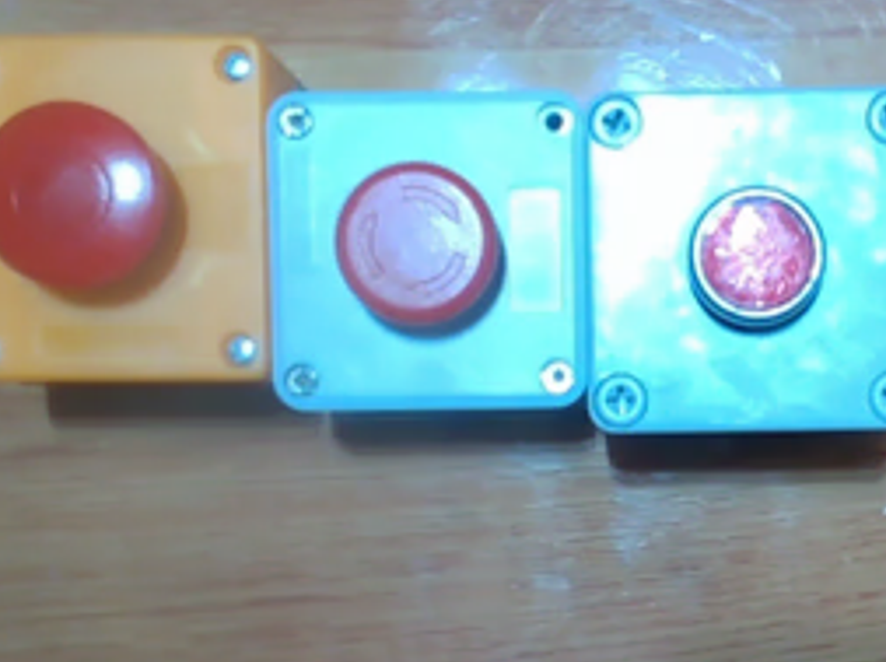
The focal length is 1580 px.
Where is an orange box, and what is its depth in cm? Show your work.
Pixel: (127, 229)
Edges: (122, 36), (122, 380)
Apparent span = 380 - 36 = 344 px
Real span ≈ 7.8 cm
Depth = focal length · real span / apparent span = 1580 · 7.8 / 344 = 35.8 cm
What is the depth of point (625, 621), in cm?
43.0
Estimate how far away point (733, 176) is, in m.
0.340
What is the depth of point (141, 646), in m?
0.430
